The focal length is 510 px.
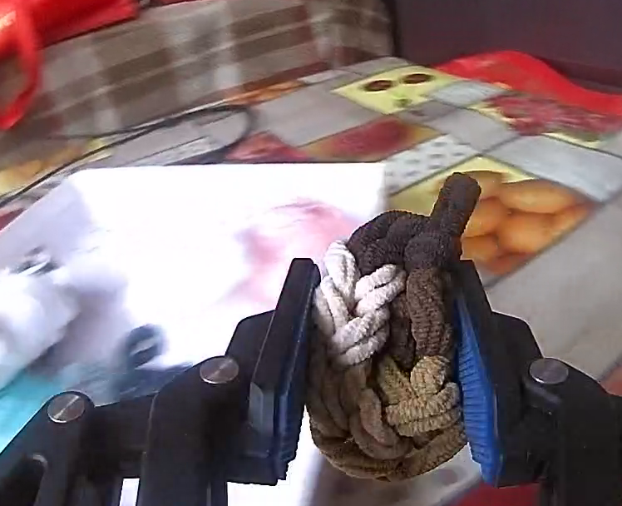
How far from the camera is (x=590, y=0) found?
1.909ft

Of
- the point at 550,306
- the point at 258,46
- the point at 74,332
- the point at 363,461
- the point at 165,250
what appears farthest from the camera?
the point at 258,46

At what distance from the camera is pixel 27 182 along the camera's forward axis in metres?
0.492

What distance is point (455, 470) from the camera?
0.171m

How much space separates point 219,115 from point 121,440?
1.769 feet

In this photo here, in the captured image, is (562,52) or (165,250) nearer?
(165,250)

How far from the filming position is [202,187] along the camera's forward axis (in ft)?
1.113

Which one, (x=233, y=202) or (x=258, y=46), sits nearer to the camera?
(x=233, y=202)

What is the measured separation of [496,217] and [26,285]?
268 millimetres

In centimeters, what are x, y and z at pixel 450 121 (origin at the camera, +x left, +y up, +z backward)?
(-12.4, 11.6, -43.4)

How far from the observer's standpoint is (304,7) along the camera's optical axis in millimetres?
657

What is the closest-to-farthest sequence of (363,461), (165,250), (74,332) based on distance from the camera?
1. (363,461)
2. (74,332)
3. (165,250)

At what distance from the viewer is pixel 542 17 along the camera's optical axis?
677 millimetres

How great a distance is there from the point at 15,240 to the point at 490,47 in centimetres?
80.6

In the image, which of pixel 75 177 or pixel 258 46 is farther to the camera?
pixel 258 46

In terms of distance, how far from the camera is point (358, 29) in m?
0.707

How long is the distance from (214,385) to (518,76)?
2.541 feet

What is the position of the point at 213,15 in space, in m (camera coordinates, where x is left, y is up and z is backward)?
(0.143, 0.319, -0.642)

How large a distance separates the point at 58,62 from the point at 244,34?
10.44 inches

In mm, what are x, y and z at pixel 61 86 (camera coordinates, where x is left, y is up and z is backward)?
(346, 207, -612)

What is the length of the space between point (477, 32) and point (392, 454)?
0.876m

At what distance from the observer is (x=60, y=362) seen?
0.801 feet

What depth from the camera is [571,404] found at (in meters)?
0.068
